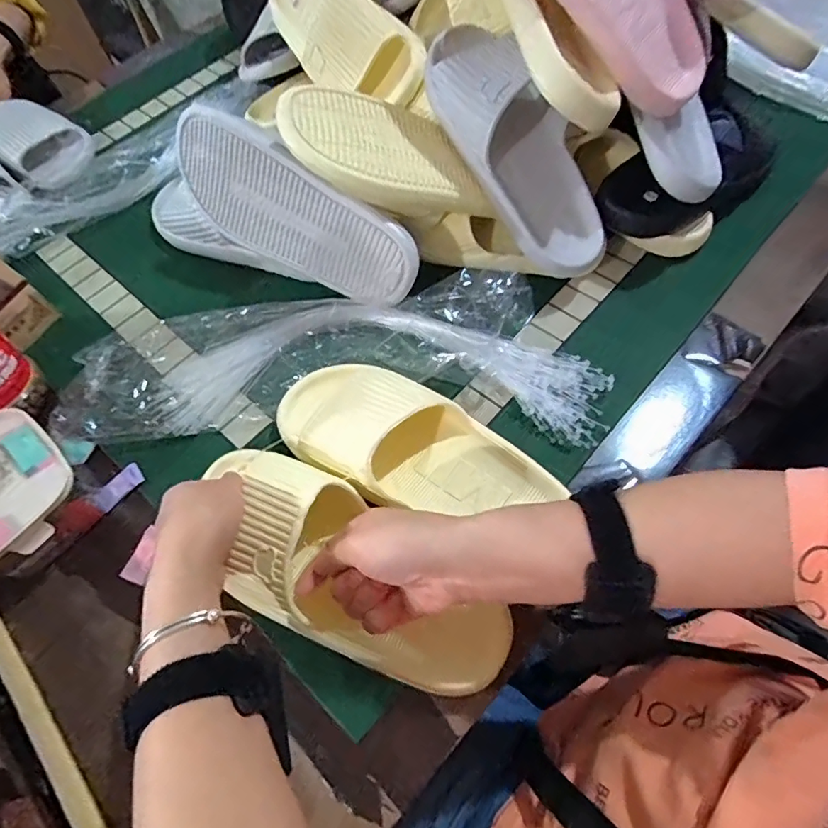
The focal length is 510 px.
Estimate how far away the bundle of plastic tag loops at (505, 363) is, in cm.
45.9
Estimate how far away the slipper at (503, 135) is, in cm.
46.9
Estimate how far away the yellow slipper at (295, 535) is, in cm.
35.1
